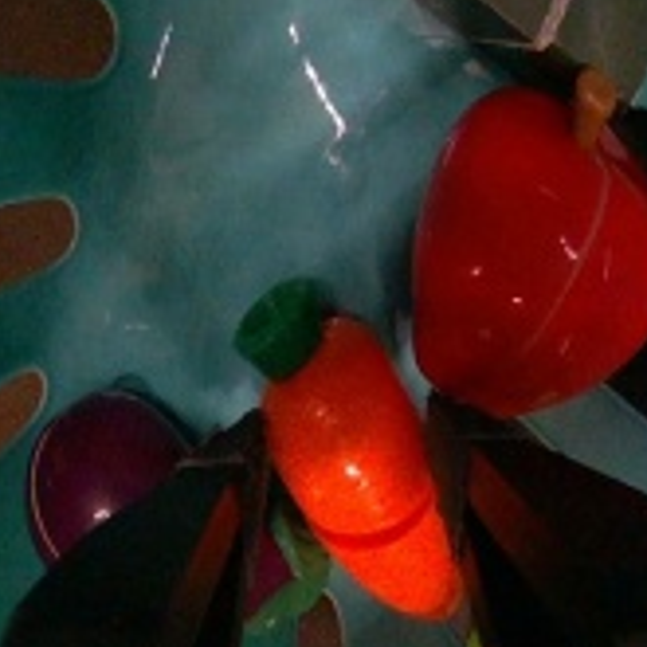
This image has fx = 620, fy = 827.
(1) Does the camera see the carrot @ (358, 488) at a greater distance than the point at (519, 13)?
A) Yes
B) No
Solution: A)
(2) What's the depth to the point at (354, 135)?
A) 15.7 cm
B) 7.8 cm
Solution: A)
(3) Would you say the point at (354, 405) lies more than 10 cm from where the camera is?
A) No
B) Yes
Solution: B)
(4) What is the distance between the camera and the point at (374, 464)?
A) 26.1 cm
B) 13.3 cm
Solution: B)
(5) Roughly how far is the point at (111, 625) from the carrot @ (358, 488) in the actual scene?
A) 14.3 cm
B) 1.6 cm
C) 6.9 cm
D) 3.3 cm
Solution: C)
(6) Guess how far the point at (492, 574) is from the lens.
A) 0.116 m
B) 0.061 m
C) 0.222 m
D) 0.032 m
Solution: A)
